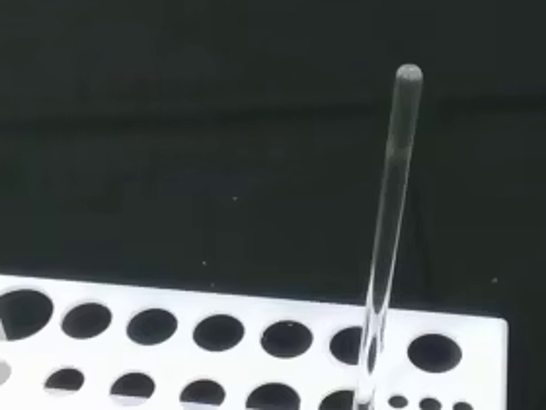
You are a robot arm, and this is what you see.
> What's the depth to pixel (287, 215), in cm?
66.4 cm
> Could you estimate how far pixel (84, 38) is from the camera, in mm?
797 mm
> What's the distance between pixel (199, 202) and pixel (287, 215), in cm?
5.2 cm
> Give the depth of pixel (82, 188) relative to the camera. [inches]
27.1 in
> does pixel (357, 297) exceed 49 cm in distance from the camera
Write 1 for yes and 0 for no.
1
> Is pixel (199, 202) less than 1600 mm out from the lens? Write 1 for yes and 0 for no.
1
